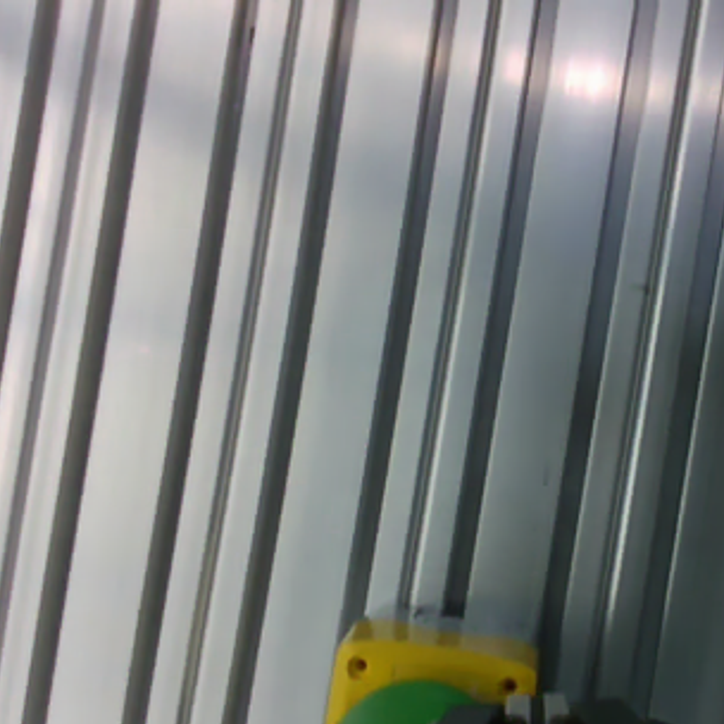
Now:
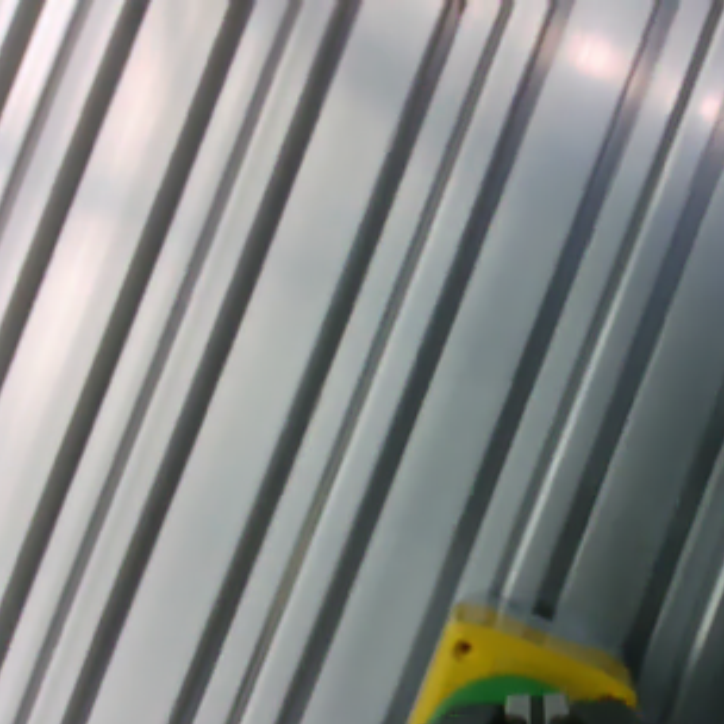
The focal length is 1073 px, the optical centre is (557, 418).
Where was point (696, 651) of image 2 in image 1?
[609, 617]
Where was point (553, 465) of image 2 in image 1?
[432, 460]
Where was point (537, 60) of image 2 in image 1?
[328, 63]
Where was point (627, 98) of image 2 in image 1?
[426, 82]
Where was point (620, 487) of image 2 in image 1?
[502, 467]
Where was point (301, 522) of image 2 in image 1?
[194, 571]
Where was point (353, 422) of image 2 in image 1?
[225, 460]
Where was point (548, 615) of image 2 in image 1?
[459, 613]
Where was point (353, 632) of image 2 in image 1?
[269, 667]
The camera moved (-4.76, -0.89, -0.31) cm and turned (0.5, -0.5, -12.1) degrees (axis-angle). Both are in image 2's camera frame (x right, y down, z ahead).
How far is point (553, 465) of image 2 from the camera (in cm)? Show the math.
In image 1: (432, 460)
Lens distortion: small
Corrected for the turn = (432, 460) rotated by (-0.5, 0.5, 12.1) degrees = (434, 443)
Shift in x = 434 - 553 = -119 px
Pixels from centre = 434 - 557 = -123 px
Depth = (focal length * move right - pixels from centre * move ahead) / shift = (1073 * (-4.76) - (-123) * (-0.31)) / (-119) = (-5107.48 - 38.13) / (-119) = -5145.61 / (-119) = 43.2 cm
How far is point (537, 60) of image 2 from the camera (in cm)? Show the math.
In image 1: (328, 63)
Lens distortion: small
Corrected for the turn = (328, 63) rotated by (-0.5, 0.5, 12.1) degrees = (416, 35)
Shift in x = 416 - 537 = -121 px
Pixels from centre = 416 - 557 = -141 px
Depth = (focal length * move right - pixels from centre * move ahead) / shift = (1073 * (-4.76) - (-141) * (-0.31)) / (-121) = (-5107.48 - 43.71) / (-121) = -5151.19 / (-121) = 42.6 cm
